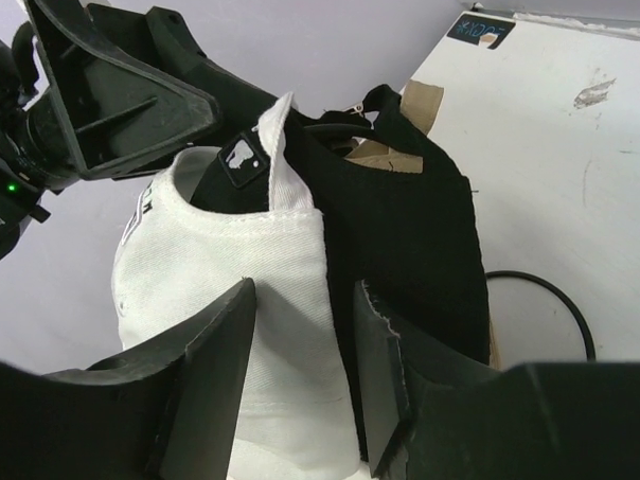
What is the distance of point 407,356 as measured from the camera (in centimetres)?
7.9

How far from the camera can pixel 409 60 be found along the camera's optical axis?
608mm

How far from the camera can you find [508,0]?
0.482 meters

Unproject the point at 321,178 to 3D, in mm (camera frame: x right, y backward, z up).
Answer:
(1, -159, 24)

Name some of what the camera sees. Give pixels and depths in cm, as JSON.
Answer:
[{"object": "black cap", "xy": [406, 226], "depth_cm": 15.4}]

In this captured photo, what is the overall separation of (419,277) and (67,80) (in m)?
0.194

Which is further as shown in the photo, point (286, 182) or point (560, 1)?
point (560, 1)

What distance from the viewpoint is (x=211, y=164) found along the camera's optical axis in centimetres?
17.9

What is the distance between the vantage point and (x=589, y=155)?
0.325 metres

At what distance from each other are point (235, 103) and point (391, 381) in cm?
20.7

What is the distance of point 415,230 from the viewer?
0.154 m

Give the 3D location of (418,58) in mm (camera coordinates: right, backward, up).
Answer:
(144, -609, 267)

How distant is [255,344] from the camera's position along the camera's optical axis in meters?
0.146

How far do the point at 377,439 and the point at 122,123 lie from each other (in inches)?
7.50

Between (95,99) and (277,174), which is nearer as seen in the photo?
(277,174)

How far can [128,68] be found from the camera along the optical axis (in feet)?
0.639

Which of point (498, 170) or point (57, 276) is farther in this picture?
point (57, 276)

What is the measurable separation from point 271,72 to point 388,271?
488mm
